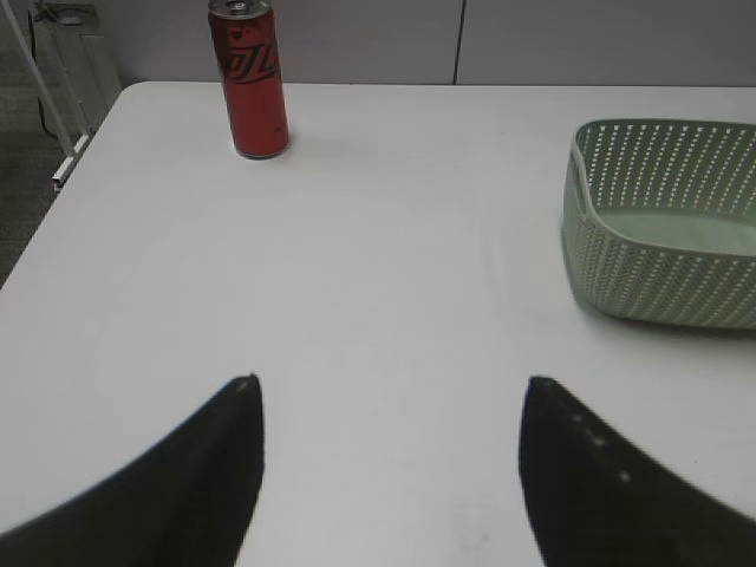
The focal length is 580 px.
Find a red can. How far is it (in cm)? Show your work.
Location: (249, 78)
Opposite edges: (223, 81), (280, 74)
Size in pixels = √((280 − 223)² + (81 − 74)²) = 57 px
True size ≈ 5.1 cm
Depth = focal length × true size ÷ size in pixels = 580 × 5.1 ÷ 57 = 51.9 cm
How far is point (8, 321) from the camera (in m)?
0.427
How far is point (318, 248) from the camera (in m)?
0.484
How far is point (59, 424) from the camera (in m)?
0.368
